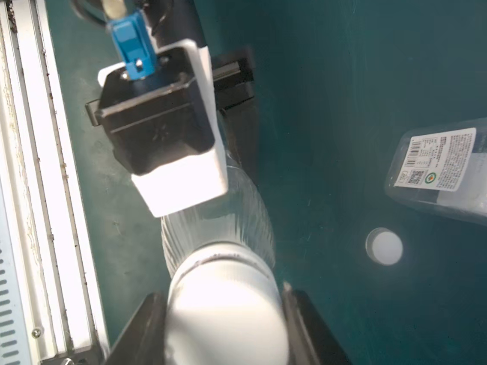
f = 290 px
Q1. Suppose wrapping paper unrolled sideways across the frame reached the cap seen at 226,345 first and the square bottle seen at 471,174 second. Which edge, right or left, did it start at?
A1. left

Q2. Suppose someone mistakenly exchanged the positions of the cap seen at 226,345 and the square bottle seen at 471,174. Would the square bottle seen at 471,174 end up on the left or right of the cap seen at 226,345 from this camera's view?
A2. left

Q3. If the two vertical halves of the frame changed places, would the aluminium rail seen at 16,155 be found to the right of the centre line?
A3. yes

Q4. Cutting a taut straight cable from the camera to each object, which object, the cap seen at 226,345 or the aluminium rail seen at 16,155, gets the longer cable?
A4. the aluminium rail

